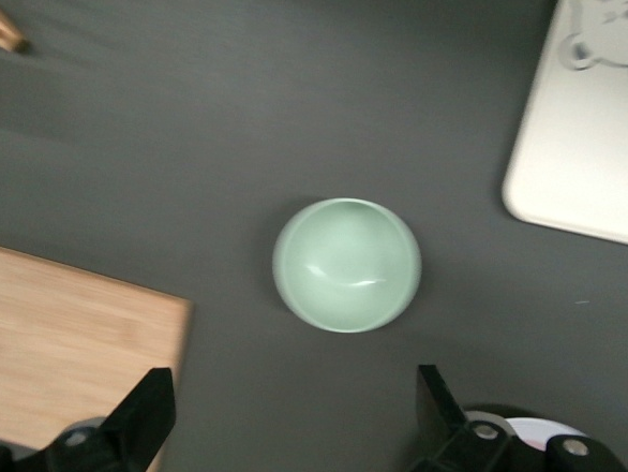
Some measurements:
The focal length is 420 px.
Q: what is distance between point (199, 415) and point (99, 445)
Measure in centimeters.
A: Looks like 45cm.
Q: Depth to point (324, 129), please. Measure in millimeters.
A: It's roughly 436mm from the lens.
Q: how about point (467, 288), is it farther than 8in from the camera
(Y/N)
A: Y
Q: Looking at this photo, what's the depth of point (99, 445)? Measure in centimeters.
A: Somewhere near 10cm.
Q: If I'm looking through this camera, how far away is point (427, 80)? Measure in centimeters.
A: Close to 42cm.
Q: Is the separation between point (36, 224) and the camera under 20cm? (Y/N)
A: N
